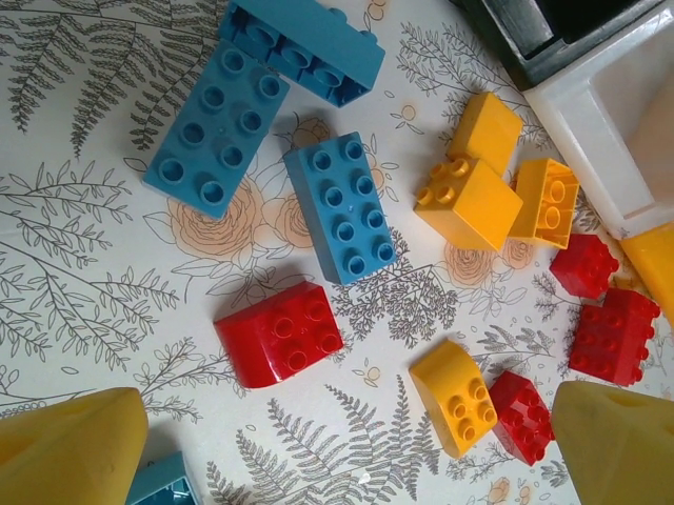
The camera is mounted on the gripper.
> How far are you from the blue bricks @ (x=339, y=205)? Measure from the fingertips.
roughly 10.0 cm
